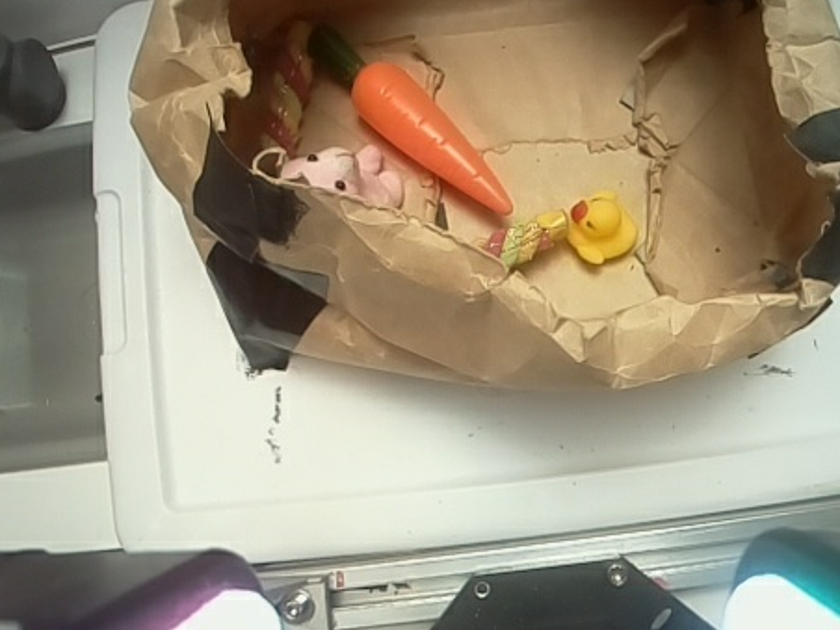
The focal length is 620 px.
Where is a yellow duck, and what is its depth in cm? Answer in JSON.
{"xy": [601, 233], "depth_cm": 28.1}
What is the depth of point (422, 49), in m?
0.311
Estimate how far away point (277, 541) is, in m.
0.286
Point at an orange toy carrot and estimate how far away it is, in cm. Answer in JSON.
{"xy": [394, 106], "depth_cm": 28.4}
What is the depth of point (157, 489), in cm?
28.9
